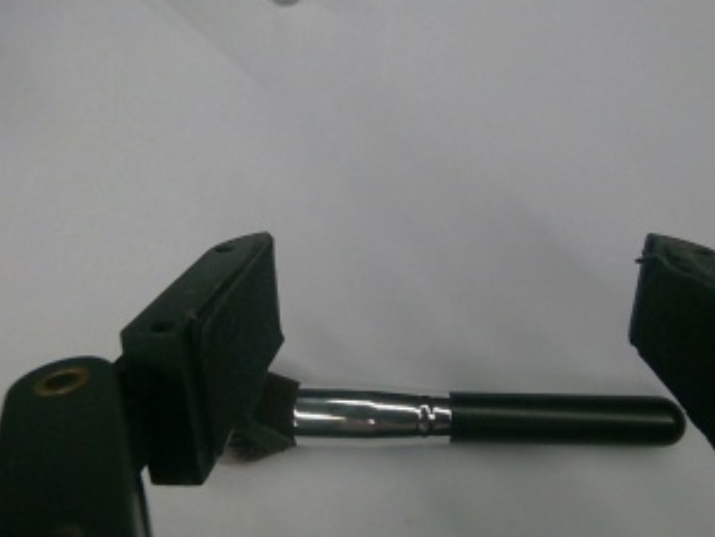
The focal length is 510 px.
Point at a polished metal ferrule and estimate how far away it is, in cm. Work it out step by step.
Pixel: (365, 418)
Endpoints: (295, 415), (450, 415)
Apparent size = 450 − 295 = 155 px
Actual size ≈ 5.0 cm
Depth = focal length × actual size / apparent size = 510 × 5.0 / 155 = 16.5 cm
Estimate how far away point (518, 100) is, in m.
0.236
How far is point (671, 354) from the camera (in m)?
0.089
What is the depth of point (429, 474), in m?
0.175
